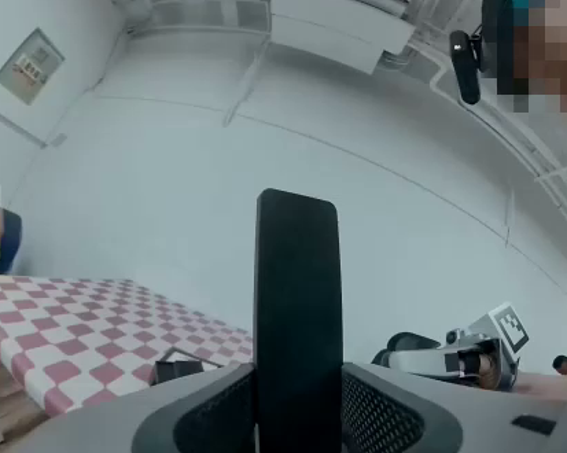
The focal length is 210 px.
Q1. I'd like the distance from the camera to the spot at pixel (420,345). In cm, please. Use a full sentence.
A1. The spot at pixel (420,345) appears at a camera distance of 82.9 cm.

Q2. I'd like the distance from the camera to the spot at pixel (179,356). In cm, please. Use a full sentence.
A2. The spot at pixel (179,356) appears at a camera distance of 56.7 cm.

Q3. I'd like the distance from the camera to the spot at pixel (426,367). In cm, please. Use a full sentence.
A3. The spot at pixel (426,367) appears at a camera distance of 14.5 cm.

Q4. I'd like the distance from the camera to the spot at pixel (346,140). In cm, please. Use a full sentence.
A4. The spot at pixel (346,140) appears at a camera distance of 143.4 cm.

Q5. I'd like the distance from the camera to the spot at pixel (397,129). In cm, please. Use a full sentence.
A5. The spot at pixel (397,129) appears at a camera distance of 147.2 cm.

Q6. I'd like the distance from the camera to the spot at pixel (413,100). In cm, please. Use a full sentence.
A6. The spot at pixel (413,100) appears at a camera distance of 156.2 cm.

